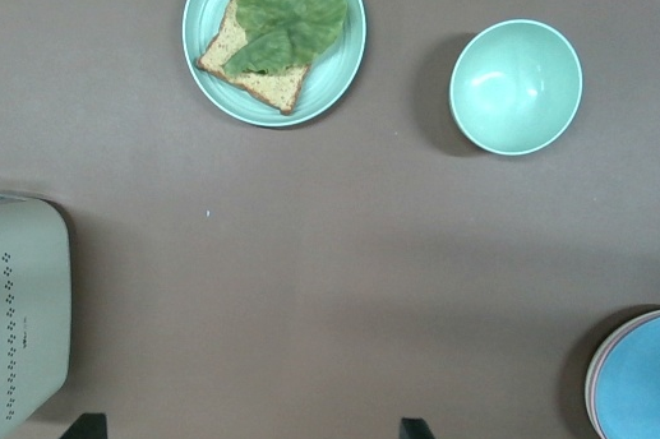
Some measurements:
Question: Which side, right or left, should the arm veer to avoid clipping the green bowl at (515, 93)?
Answer: Left

Question: The green bowl at (515, 93) never gets reached by a sideways scan starting at the image centre if the scan goes which way, right or left?
Answer: Left

